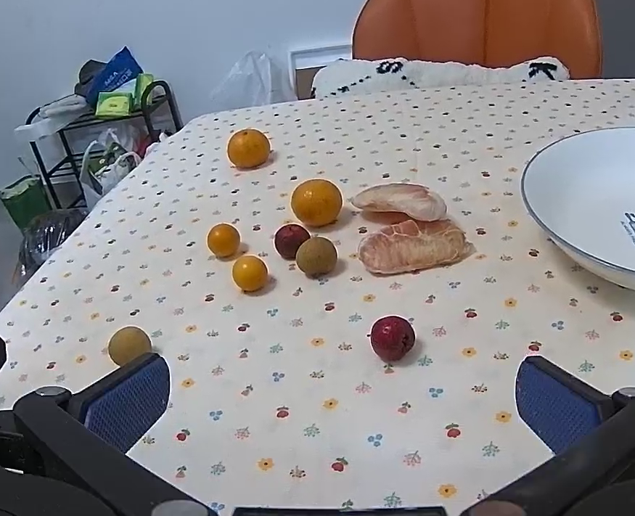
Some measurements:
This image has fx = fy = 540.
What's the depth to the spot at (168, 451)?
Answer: The depth at the spot at (168, 451) is 0.269 m.
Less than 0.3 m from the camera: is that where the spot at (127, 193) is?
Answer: no
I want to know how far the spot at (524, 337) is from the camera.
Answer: The spot at (524, 337) lies at roughly 0.287 m from the camera.
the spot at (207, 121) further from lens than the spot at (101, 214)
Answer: yes
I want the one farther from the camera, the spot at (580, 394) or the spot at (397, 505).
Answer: Ranking the spot at (580, 394) and the spot at (397, 505) by depth, the farther comes out as the spot at (397, 505).
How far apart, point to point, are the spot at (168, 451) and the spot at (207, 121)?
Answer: Taking depth into account, the spot at (168, 451) and the spot at (207, 121) are 0.523 m apart.
